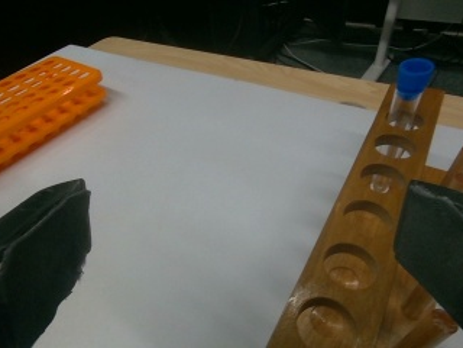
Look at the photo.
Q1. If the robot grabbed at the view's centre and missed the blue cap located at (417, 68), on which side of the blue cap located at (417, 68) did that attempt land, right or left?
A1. Left.

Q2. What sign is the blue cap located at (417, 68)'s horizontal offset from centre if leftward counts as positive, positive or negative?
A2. Negative.

